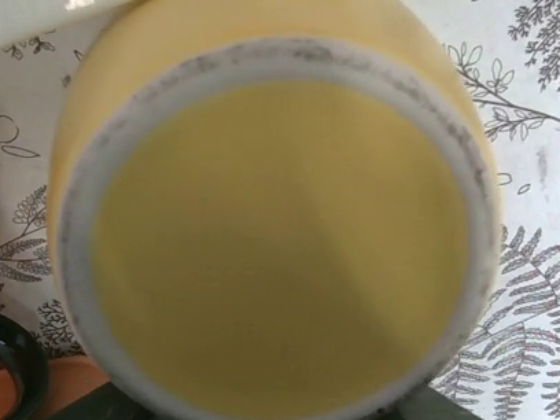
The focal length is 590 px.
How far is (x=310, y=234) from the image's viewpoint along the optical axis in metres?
0.07

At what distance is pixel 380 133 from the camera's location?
0.232ft

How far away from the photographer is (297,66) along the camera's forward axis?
0.222ft

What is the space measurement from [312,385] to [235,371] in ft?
0.04

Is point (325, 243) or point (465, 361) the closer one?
point (325, 243)

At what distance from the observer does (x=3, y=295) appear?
7.29 inches

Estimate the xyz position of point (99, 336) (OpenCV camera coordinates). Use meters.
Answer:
(-0.023, 0.017, 0.076)

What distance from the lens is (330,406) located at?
82mm

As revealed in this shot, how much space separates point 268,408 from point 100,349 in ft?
0.08

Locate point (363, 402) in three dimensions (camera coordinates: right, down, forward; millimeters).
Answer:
(12, 27, 82)

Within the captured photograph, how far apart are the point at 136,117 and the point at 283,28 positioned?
1.9cm

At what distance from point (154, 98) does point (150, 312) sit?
2.7 cm

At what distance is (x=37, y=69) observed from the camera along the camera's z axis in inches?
6.37

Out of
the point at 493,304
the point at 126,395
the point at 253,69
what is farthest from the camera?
the point at 493,304

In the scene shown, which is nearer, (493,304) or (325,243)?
(325,243)

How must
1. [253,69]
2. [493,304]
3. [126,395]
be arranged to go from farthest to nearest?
[493,304] → [126,395] → [253,69]

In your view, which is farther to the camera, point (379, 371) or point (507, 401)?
point (507, 401)

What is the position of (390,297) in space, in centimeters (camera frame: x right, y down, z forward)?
(1.4, 1.2, 7.7)

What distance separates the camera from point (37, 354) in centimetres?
17.8

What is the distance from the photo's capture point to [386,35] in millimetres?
73

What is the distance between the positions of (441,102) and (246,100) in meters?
0.02

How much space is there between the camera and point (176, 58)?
0.07 meters
